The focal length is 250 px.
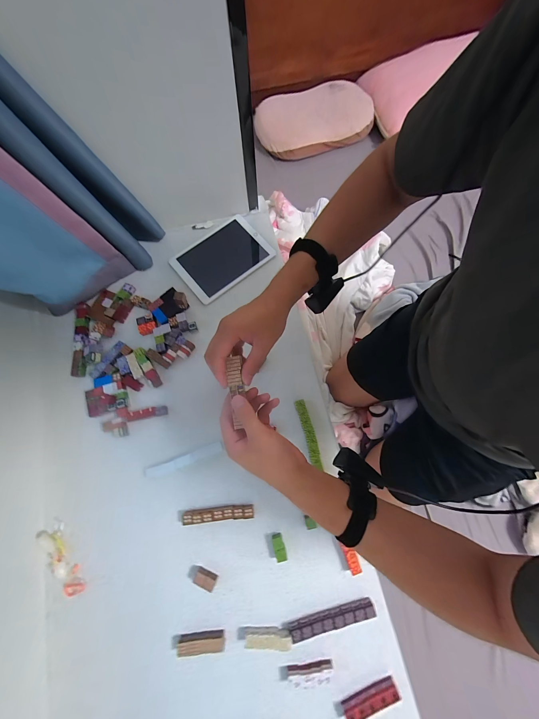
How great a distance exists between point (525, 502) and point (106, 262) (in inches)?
52.11

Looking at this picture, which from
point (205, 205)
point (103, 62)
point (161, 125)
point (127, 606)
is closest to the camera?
point (103, 62)

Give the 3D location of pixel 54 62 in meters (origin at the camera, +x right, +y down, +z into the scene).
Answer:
(-0.285, -0.395, 0.334)

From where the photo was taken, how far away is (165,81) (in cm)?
35.4

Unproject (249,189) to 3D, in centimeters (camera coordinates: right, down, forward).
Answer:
(-5.4, -45.7, 67.9)

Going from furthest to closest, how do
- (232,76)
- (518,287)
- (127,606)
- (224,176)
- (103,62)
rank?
(224,176)
(127,606)
(232,76)
(103,62)
(518,287)

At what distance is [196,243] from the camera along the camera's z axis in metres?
0.69

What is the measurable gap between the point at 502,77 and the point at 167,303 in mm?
623

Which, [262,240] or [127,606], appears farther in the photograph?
[262,240]

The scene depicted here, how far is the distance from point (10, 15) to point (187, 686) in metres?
1.01

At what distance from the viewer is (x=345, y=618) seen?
18.82 inches

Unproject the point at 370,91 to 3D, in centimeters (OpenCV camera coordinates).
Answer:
(45.3, -119.9, 112.8)

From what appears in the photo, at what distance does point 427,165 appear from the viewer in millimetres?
282

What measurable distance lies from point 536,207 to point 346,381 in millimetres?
604

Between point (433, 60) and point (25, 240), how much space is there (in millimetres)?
1735

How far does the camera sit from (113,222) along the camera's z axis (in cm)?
54.6

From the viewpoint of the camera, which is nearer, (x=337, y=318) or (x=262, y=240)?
(x=262, y=240)

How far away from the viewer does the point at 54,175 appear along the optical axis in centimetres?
42.4

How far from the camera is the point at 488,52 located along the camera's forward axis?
0.645 ft

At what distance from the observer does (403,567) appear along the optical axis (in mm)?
301

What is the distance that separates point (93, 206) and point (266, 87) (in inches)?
52.49

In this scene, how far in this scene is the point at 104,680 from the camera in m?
0.46

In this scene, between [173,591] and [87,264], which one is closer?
[173,591]
